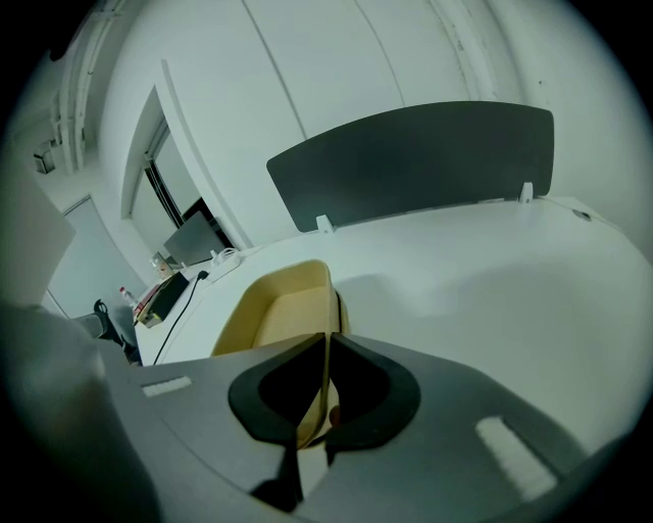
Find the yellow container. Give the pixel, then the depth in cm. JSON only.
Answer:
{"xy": [274, 313], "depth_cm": 18.0}

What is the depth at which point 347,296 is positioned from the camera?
0.808 feet

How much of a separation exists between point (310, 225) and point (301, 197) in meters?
0.09

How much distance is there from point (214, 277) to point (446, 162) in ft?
2.59

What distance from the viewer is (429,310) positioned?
6.90 inches

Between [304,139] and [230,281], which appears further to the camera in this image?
[230,281]

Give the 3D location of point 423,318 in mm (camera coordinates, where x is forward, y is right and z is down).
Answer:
(171, 124, 75)

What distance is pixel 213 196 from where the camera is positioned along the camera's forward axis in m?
0.57

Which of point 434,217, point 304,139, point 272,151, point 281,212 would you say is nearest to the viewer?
point 434,217

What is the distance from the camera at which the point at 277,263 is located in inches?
16.98

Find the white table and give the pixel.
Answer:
(491,286)

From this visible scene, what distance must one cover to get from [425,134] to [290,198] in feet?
1.23

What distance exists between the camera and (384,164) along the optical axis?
30.8cm

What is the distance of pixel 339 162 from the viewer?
0.33m

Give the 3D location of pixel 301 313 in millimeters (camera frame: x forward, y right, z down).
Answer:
(167, -29, 61)

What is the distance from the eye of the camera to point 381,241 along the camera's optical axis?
0.33 meters

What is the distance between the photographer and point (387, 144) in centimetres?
27.7

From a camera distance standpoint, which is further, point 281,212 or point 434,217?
point 281,212

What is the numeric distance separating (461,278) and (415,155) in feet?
0.90
